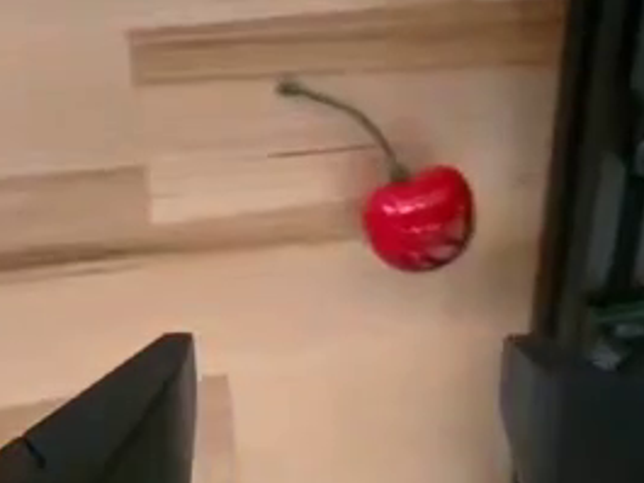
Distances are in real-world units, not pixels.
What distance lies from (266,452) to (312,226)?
2.70 inches

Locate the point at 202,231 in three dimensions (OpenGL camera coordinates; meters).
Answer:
(-0.028, 0.002, -0.181)

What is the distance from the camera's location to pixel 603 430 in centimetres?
8.1

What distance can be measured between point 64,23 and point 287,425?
0.384 feet

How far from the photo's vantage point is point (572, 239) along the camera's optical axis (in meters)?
0.189

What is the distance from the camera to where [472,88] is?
0.588 ft

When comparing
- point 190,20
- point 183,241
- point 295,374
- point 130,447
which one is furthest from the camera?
point 295,374

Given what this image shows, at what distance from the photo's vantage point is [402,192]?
176 millimetres

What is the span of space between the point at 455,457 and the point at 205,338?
8.6 cm

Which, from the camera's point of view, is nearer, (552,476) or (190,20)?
(552,476)

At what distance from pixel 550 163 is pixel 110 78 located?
0.105 metres

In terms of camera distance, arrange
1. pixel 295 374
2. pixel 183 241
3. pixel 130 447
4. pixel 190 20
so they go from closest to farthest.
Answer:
pixel 130 447 < pixel 190 20 < pixel 183 241 < pixel 295 374

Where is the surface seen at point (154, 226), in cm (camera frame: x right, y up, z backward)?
(-3.8, 0.3, -17.8)

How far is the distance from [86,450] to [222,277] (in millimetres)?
118

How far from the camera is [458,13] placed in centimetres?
17.0

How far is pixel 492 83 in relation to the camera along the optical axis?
18.0cm

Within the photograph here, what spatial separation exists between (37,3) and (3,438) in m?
0.107

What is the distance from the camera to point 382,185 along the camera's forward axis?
18.0 cm

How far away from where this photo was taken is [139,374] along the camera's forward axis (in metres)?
0.089

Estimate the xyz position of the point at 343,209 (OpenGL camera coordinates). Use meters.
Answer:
(0.005, 0.007, -0.185)

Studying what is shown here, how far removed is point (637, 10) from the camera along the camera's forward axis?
0.478 ft

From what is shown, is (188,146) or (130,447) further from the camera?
(188,146)

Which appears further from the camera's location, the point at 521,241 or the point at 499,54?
the point at 521,241
